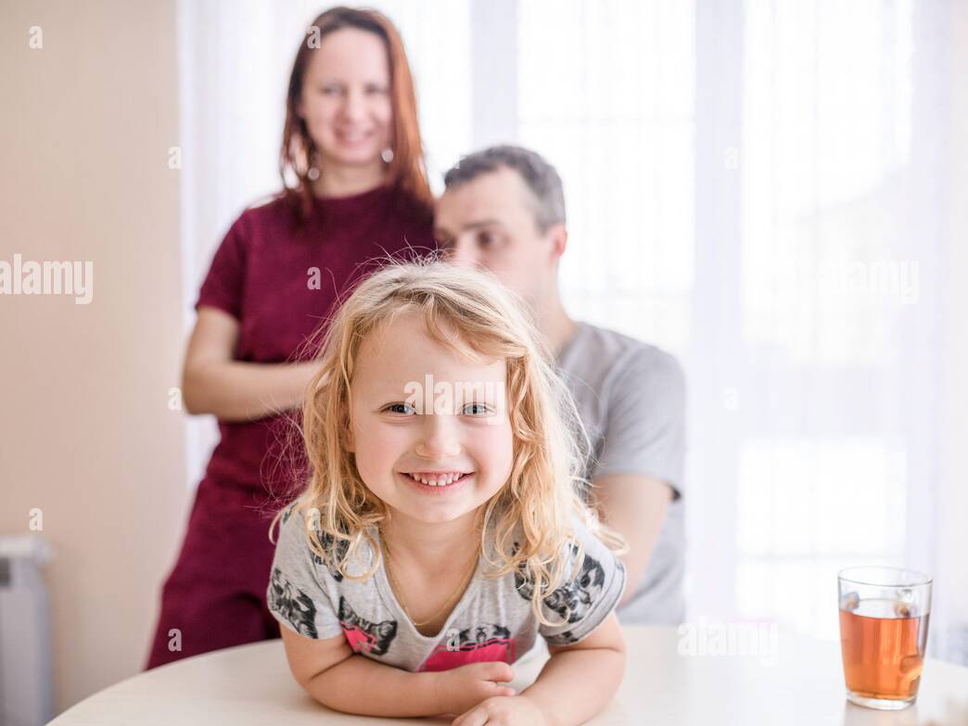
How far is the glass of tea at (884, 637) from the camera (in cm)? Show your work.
Edge pixels: (884, 567), (884, 710)
Real size ≈ 13.7 cm
Size in pixels = 710 - 567 = 143 px
Focal length ≈ 880 px
Distance = focal length · real size / size in pixels = 880 · 13.7 / 143 = 84.3 cm
